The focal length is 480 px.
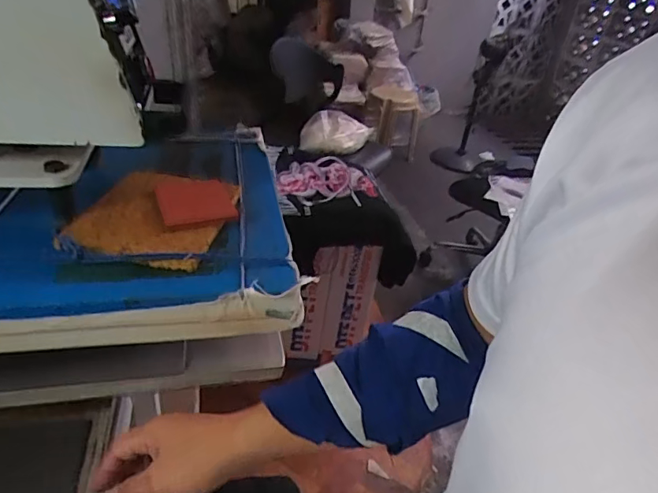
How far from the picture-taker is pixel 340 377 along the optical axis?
1.297 feet

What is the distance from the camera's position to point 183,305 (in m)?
0.44

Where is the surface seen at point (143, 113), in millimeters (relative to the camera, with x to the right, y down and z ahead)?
(-180, -130, 477)

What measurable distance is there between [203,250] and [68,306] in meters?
0.13

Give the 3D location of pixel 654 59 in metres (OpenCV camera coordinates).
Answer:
(0.144, -0.083, 0.208)

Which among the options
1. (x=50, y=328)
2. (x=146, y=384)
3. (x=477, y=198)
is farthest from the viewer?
(x=477, y=198)

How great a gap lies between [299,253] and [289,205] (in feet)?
0.47

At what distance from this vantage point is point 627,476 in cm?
14.8

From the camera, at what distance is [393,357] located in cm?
37.5

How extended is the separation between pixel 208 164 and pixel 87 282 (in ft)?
0.93

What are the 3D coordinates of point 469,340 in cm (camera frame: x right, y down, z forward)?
(10.9, 7.3, 37.0)

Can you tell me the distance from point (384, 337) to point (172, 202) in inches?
11.36

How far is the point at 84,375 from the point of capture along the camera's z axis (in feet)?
1.71

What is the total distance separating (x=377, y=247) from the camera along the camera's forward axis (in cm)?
150.0

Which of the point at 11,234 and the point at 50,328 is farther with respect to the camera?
the point at 11,234

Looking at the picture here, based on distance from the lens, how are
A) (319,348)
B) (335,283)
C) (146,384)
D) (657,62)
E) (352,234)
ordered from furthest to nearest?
1. (319,348)
2. (335,283)
3. (352,234)
4. (146,384)
5. (657,62)

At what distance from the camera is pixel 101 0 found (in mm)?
434

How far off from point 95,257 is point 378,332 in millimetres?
272

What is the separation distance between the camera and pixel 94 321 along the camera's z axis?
0.43 m

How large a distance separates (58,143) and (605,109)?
0.46 meters

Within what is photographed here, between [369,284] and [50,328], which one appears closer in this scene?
[50,328]

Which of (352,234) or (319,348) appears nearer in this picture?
(352,234)

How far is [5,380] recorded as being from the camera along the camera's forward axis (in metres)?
0.50
